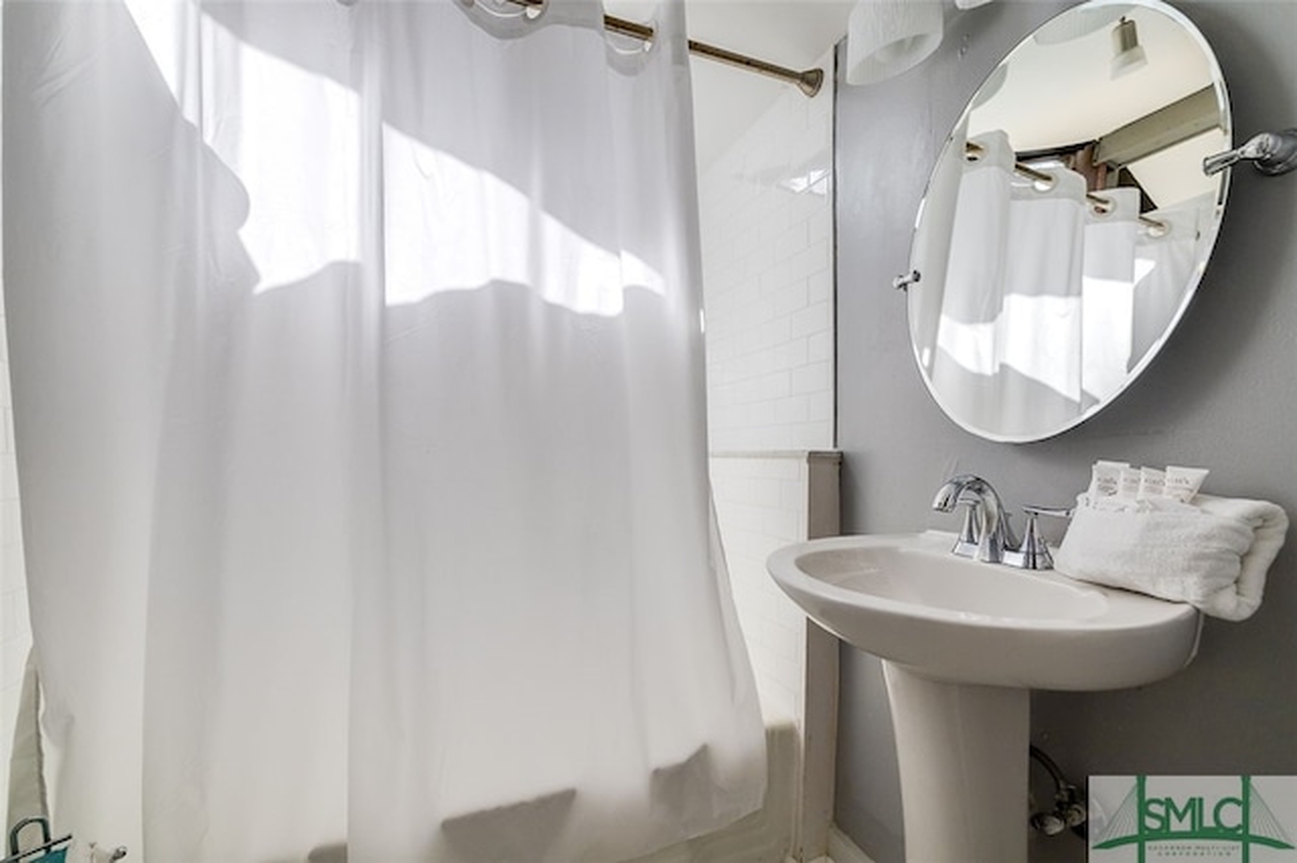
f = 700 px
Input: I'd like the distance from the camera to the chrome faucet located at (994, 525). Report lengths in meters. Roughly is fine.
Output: approximately 0.98 m
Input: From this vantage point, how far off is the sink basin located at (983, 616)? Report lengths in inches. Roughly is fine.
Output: approximately 28 in
